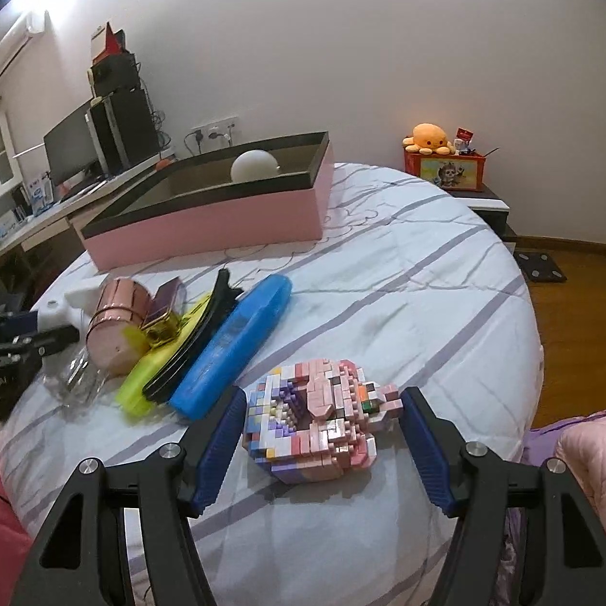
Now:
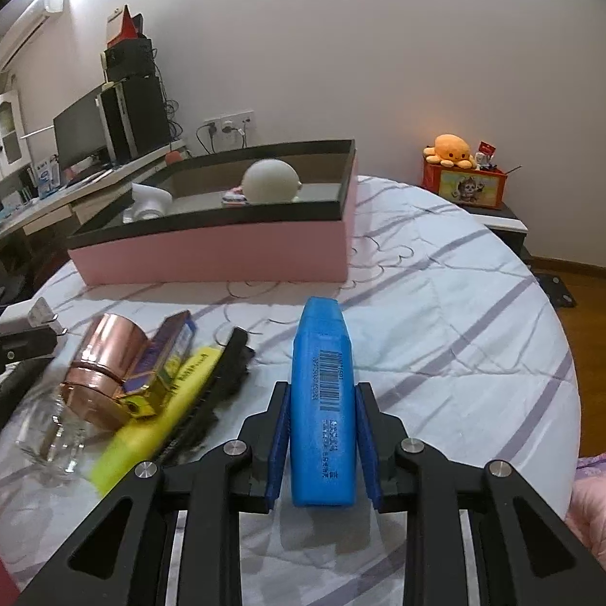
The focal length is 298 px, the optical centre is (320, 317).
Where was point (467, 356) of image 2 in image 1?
[420, 277]
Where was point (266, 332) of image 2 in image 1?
[257, 277]
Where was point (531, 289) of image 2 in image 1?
[483, 233]
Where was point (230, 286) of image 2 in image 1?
[227, 251]
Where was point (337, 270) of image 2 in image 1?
[312, 230]
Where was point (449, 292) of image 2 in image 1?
[407, 238]
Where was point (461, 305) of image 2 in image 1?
[416, 245]
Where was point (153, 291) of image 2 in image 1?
[161, 264]
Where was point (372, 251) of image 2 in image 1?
[343, 216]
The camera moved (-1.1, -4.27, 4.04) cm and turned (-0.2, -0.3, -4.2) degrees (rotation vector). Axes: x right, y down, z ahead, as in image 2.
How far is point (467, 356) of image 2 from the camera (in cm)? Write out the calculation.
Match in image 1: (420, 277)
Lens distortion: too large to triangulate
Depth ≈ 14.7 cm
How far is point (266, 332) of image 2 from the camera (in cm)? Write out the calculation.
Match in image 1: (257, 277)
Lens distortion: small
With the camera's turn undone = (257, 277) rotated by (0.2, 0.3, 4.2) degrees = (262, 272)
Parallax in y = 272 - 332 = -60 px
Pixels from centre = 272 - 317 = -45 px
Depth = (focal length · move down - pixels from centre · move ahead) / parallax = (298 · (-4.27) - (-45) · 4.04) / (-60) = (-1272.46 - (-181.8)) / (-60) = -1090.66 / (-60) = 18.2 cm
